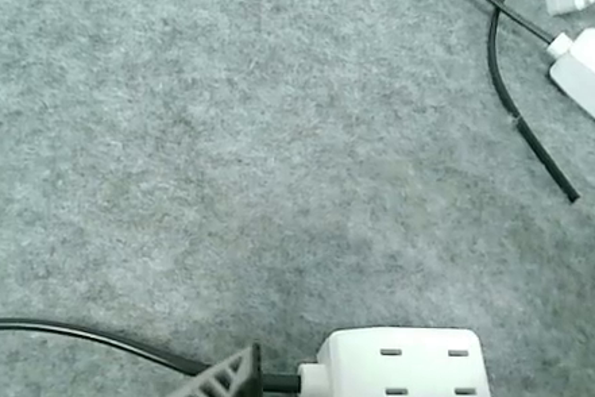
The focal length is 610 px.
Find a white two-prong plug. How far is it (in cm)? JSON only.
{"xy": [383, 382], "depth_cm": 17.7}
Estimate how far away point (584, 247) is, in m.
0.247
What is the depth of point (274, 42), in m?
0.255
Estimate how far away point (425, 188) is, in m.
0.239
